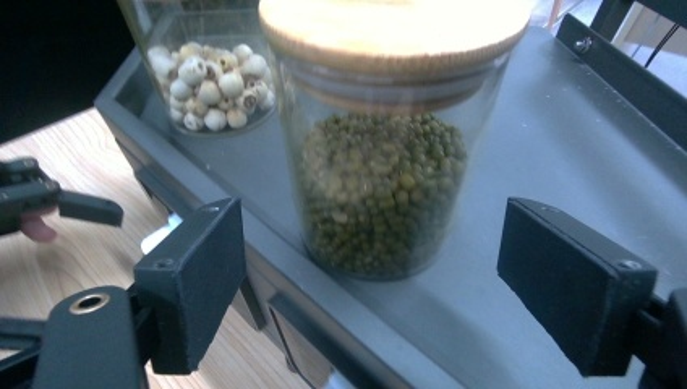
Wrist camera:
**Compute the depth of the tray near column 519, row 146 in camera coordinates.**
193 mm

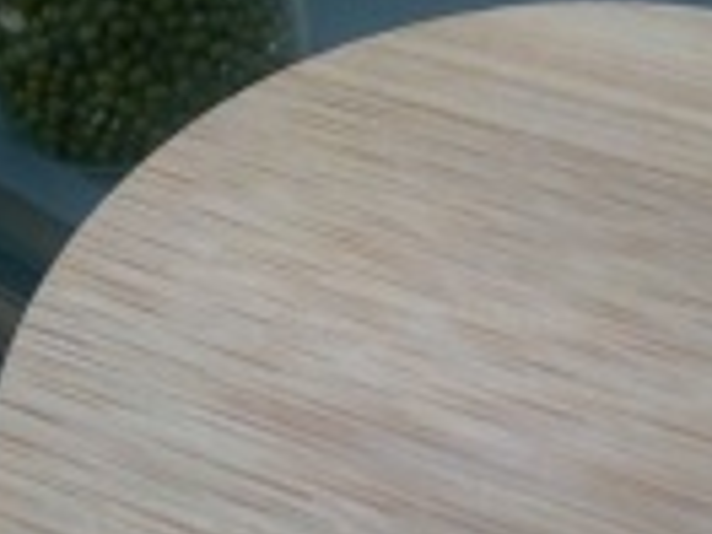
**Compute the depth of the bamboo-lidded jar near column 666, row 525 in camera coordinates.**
63 mm

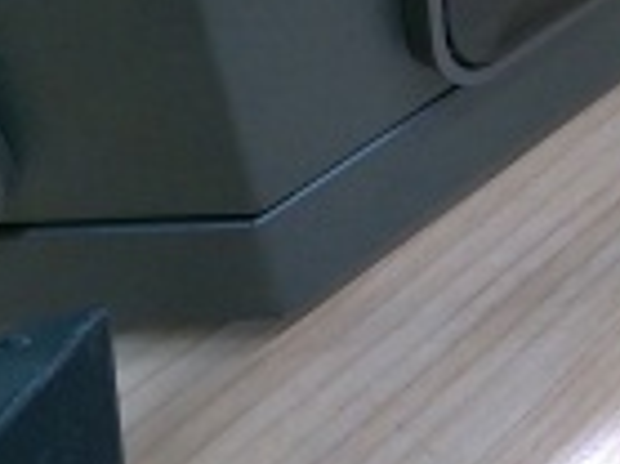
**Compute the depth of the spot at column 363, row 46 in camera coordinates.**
188 mm

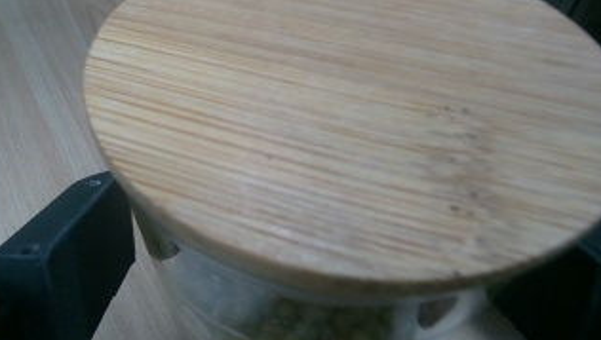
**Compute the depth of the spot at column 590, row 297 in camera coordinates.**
66 mm

